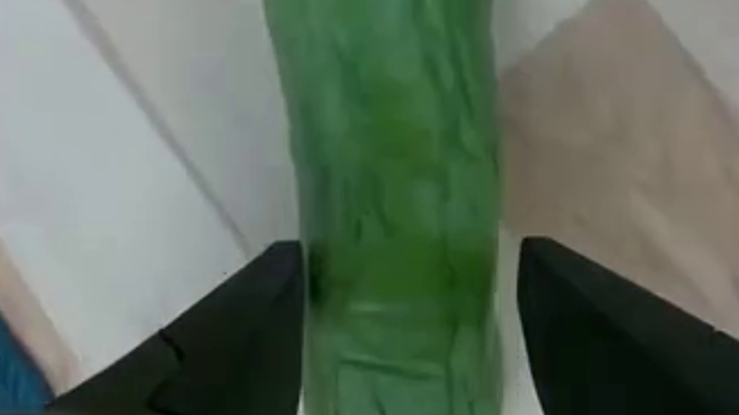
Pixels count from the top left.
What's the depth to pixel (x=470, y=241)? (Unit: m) I'd estimate 0.113 m.
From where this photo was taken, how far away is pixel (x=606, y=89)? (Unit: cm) Estimated at 13.7 cm.
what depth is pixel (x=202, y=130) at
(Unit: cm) The camera is 14.9 cm from pixel (x=202, y=130).
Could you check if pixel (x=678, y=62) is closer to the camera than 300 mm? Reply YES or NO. YES.
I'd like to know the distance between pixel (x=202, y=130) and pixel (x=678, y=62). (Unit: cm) Approximately 9.3 cm.
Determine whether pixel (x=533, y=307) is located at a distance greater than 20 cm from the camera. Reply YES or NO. NO.
